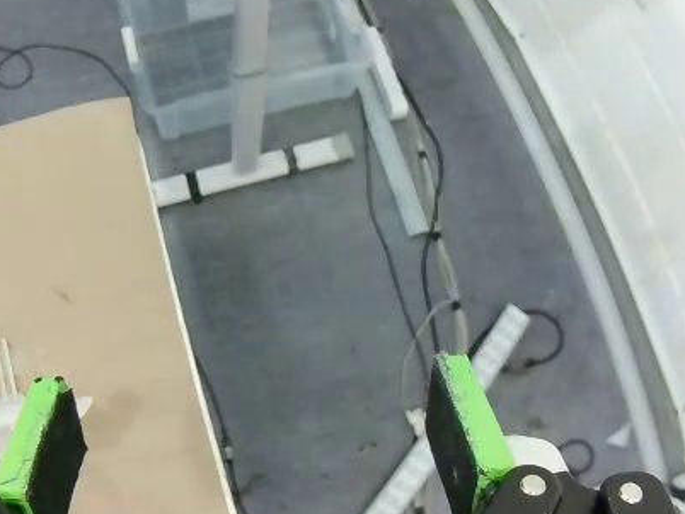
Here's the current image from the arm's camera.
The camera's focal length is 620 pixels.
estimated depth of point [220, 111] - 4.9 feet
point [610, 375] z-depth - 4.8 feet
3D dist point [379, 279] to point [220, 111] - 1.9 feet
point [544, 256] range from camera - 5.1 feet
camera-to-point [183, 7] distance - 5.2 feet
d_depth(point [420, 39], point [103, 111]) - 4.3 feet
